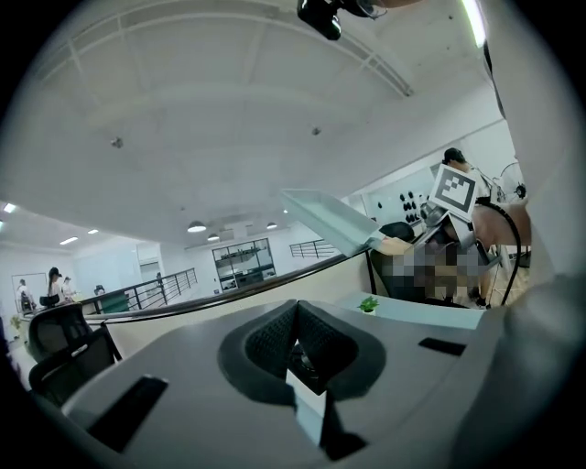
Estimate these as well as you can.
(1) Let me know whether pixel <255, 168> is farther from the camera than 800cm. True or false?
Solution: False.
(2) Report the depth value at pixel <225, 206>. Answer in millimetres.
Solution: Approximately 5028mm.
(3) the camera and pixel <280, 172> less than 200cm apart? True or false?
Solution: False.
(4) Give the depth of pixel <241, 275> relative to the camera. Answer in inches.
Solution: 263.5in or so.
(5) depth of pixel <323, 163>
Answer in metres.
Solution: Maybe 4.031m.
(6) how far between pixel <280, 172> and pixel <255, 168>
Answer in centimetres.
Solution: The distance is about 79.3cm.
